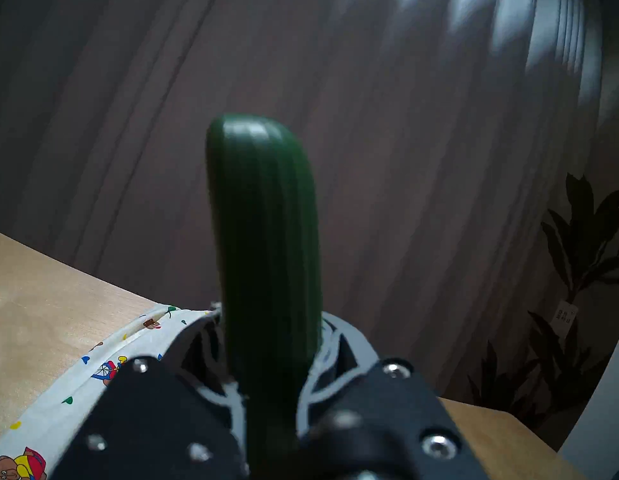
Depth to point (110, 4), please.
(A) 86.3 cm
(B) 59.6 cm
A
Calculate the distance from point (556, 398) to point (32, 133).
(A) 334.9 cm
(B) 210.2 cm
B
distance camera point (414, 3)
(A) 52.4 cm
(B) 113.6 cm
B
Can you see whether point (32, 133) or point (556, 398) is farther from the camera?
(A) point (556, 398)
(B) point (32, 133)
A
What's the camera depth reading for point (373, 69)?
(A) 191.1 cm
(B) 66.3 cm
(C) 39.1 cm
(D) 112.6 cm
D
